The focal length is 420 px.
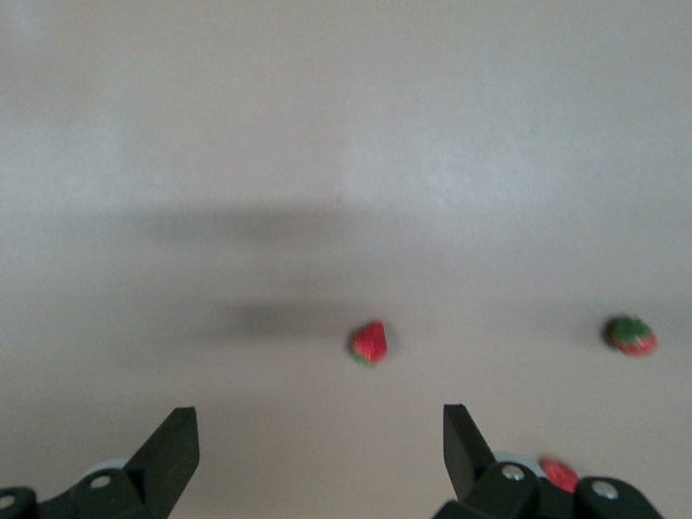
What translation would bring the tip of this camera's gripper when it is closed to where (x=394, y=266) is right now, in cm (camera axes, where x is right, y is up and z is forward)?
(5.0, 5.5, 20.3)

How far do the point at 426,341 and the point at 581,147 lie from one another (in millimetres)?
209

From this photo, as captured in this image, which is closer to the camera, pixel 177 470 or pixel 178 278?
pixel 177 470

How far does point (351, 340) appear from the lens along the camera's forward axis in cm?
37.9

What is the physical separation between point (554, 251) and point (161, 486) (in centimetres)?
33.9

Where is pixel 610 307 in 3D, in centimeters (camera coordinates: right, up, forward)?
(22.9, -4.1, 36.3)

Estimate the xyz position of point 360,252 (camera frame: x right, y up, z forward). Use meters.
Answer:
(0.010, 0.008, 0.367)

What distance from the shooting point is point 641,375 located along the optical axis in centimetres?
37.1

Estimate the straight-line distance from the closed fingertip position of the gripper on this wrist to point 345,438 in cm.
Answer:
25.5

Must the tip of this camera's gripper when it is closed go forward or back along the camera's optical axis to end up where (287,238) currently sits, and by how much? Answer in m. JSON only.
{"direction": "forward", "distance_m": 0.204}

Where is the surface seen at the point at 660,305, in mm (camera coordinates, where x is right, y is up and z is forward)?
(271, -38, 360)

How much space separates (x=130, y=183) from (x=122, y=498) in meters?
0.33

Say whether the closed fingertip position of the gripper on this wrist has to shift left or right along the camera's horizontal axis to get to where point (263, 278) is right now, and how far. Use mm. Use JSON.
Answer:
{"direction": "left", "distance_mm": 66}

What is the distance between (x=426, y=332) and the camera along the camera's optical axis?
1.229 ft

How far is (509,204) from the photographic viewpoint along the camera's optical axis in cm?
35.4

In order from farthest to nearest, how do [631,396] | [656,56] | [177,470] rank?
1. [631,396]
2. [656,56]
3. [177,470]

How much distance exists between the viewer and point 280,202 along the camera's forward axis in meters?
0.36

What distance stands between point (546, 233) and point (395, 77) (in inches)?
7.19

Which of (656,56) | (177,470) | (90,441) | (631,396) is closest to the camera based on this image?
(177,470)

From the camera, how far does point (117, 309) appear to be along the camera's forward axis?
386 millimetres

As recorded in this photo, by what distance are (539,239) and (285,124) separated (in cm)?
23.6

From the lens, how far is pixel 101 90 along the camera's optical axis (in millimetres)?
356

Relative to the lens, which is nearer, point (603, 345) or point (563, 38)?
point (563, 38)

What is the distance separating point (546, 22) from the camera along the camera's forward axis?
330mm

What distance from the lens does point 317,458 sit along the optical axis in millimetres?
400

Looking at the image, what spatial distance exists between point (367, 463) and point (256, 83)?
35.8 cm
